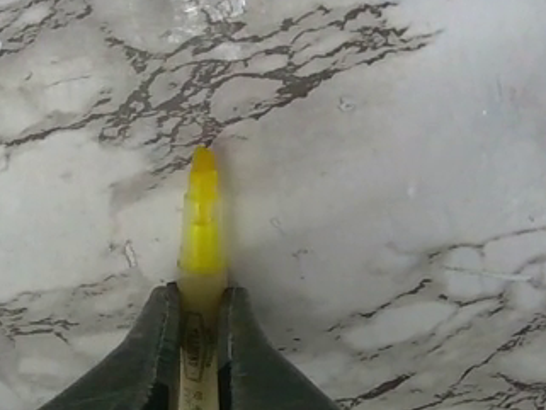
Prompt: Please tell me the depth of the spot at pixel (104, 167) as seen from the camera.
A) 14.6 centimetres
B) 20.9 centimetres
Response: A

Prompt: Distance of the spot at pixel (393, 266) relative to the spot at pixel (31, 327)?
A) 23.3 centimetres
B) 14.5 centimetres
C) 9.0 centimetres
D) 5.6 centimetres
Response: C

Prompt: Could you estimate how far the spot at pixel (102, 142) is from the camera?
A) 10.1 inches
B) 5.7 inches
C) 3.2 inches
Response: B

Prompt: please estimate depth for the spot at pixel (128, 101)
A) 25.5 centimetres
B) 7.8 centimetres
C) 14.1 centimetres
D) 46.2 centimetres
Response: C

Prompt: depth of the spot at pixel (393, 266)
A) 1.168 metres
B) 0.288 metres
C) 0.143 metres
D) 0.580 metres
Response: C

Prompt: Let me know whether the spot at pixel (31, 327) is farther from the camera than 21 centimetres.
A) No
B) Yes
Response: A

